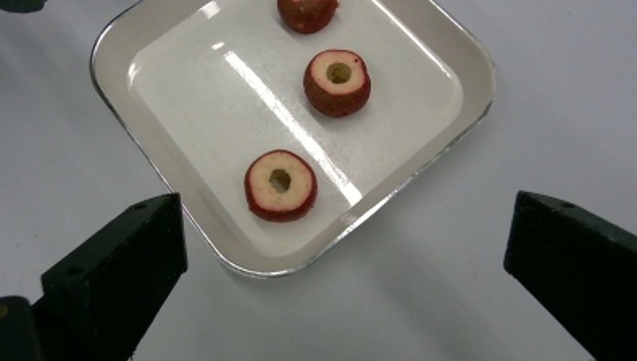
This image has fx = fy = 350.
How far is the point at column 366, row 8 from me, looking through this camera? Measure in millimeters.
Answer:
About 185 mm.
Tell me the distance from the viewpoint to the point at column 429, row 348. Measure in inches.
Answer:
It's 5.9 in away.
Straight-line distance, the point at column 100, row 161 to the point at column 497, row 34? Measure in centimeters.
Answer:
Straight line: 21.2 cm.
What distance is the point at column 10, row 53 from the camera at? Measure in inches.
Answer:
Close to 7.3 in.
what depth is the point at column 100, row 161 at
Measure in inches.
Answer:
It's about 6.7 in away.
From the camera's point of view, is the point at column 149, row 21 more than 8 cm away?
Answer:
yes
